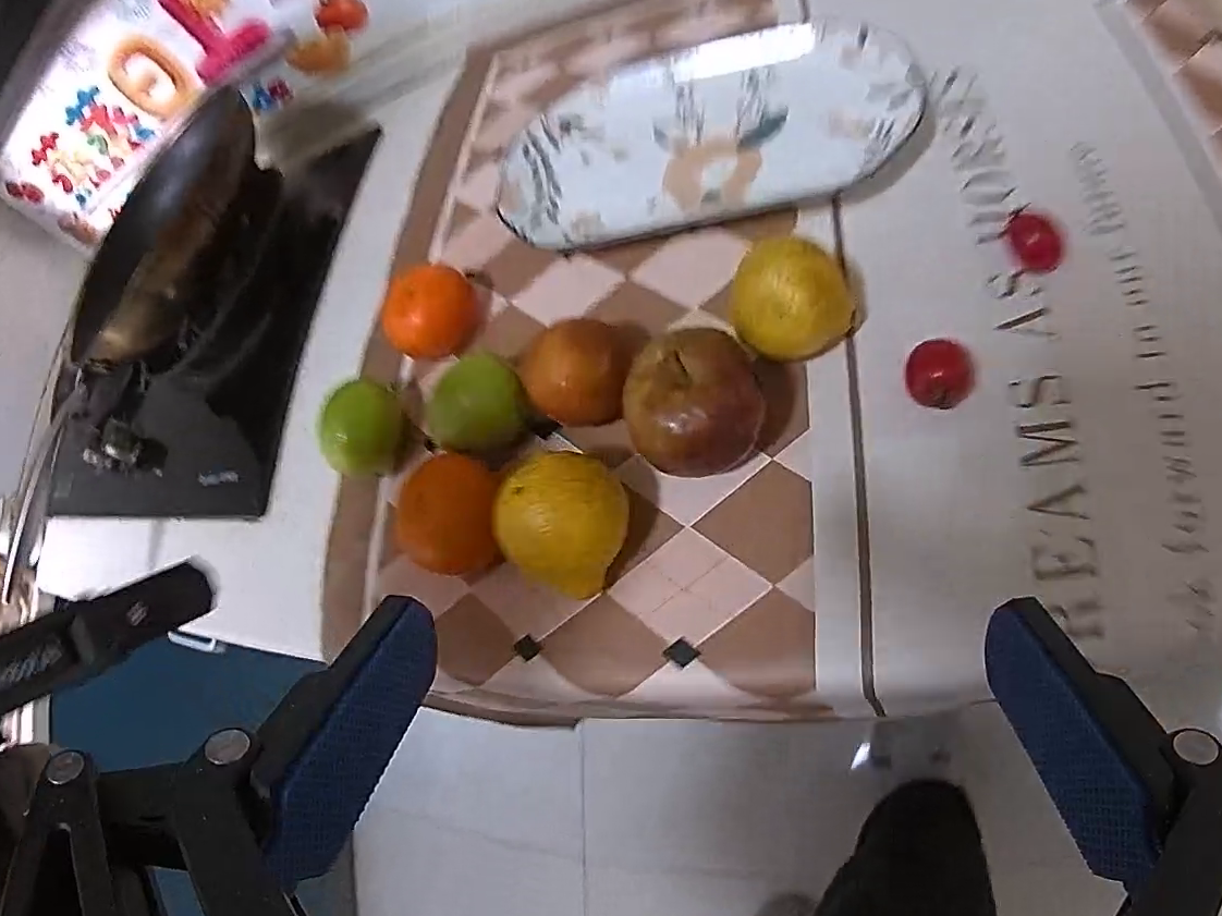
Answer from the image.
The camera is separated from the oval patterned plate seen at 782,115 by 39.3 cm.
The real width of the yellow fruit seen at 559,504 is roughly 6.0 cm.
The z-distance from the camera to the yellow fruit seen at 559,504 is 28.2 cm.
